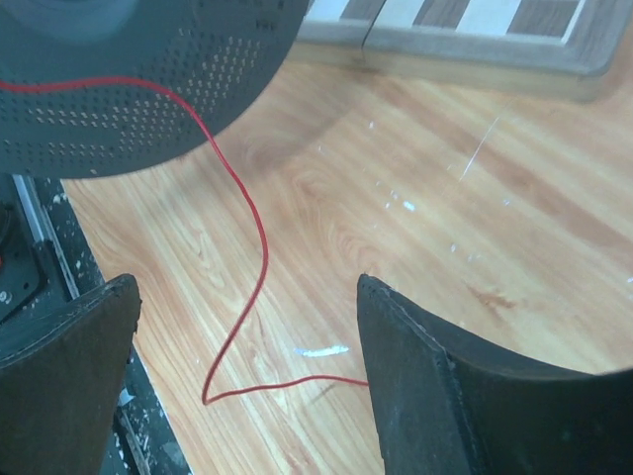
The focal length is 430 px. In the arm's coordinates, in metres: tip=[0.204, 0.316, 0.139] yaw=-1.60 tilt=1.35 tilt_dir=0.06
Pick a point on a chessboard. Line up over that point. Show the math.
Chessboard: at (527, 47)
Where the gripper would land: (333, 349)
Gap right in the picture ≈ 0.138 m
Gap up in the picture ≈ 0.159 m
Picture right, in the arm's axes = (cos(yaw), sin(yaw)) = (cos(-1.60), sin(-1.60)) = (-0.029, -1.000)
Picture up, in the arm's axes = (-sin(yaw), cos(yaw)) = (1.000, -0.029)
Move = gap right * picture right + gap up * picture up = 0.138 * (-0.029, -1.000) + 0.159 * (1.000, -0.029) = (0.155, -0.143) m
Target = tip + move = (0.204, 0.316) + (0.155, -0.143) = (0.359, 0.173) m
Distance to move = sqrt(0.155^2 + (-0.143)^2) = 0.211 m
Lined up before the move (within 0.02 m)? 0.211 >= 0.02, so no
